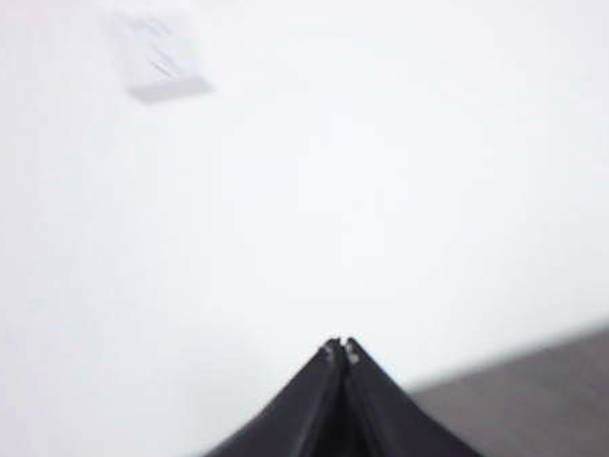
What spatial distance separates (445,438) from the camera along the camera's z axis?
0.287 feet

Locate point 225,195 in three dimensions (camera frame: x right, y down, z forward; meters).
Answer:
(-0.098, -0.041, 0.776)

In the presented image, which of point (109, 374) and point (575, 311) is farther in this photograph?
point (575, 311)

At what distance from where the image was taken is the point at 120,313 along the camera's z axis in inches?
30.93

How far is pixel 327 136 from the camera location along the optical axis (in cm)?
78.7

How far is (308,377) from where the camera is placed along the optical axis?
0.363 ft

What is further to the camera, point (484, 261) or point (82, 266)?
point (484, 261)

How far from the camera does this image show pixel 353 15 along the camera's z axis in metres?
0.757

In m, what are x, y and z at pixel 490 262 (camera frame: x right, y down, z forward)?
(0.274, 0.050, 0.893)

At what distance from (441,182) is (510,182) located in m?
0.109

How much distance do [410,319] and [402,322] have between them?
1.3 cm

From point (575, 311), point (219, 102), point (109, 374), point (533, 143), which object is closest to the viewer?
point (219, 102)

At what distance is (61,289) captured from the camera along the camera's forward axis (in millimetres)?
761

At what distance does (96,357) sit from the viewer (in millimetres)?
794

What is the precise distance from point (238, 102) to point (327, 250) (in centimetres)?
22.7

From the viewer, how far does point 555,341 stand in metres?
0.951

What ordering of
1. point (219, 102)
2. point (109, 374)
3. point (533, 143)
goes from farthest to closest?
point (533, 143) > point (109, 374) > point (219, 102)

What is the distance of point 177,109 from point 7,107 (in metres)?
0.179

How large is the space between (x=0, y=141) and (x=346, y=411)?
2.282 ft

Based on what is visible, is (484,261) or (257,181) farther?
(484,261)

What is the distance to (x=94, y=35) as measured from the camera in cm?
70.0

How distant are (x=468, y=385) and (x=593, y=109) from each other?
44.0cm

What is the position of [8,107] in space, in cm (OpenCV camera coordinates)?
(-32.3, -13.2, 70.1)
